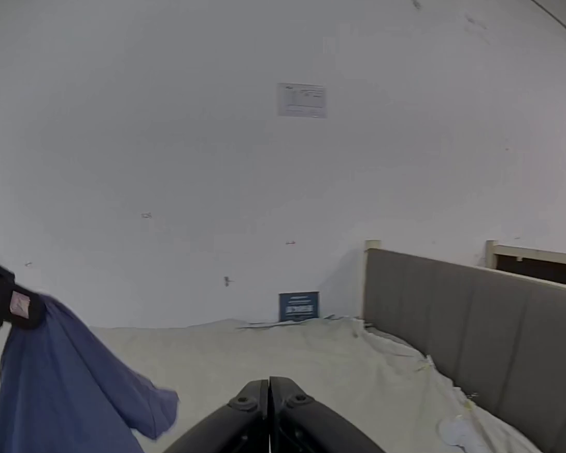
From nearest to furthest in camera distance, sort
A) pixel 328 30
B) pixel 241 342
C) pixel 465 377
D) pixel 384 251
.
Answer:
1. pixel 465 377
2. pixel 241 342
3. pixel 384 251
4. pixel 328 30

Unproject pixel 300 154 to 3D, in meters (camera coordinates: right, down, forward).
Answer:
(0.078, -0.312, 1.260)

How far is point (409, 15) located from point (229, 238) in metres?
1.62

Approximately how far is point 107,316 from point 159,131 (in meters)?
0.85

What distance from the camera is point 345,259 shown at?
4.252ft

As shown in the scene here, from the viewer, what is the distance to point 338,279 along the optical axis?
4.235 feet

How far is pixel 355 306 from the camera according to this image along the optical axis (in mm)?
1305

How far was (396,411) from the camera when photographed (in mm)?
519

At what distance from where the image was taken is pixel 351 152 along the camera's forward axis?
129.7 centimetres

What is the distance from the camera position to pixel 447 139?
138.5cm

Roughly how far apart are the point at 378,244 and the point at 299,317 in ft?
1.55

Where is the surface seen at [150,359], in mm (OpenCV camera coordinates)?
(-409, 402, 781)

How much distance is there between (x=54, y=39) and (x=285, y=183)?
1.49 m

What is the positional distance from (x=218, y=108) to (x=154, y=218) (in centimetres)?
54.6

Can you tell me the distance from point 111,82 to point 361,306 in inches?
61.96

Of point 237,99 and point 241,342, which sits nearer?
point 241,342

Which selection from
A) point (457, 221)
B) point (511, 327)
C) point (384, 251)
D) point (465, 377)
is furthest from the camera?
point (457, 221)

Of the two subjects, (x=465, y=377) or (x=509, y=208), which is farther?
(x=509, y=208)

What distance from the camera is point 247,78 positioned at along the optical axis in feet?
4.00

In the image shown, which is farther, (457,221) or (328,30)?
(457,221)

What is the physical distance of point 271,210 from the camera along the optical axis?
1241mm

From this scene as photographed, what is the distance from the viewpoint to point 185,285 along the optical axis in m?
1.18

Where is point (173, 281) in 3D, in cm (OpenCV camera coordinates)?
(-46.1, 22.7, 117.3)
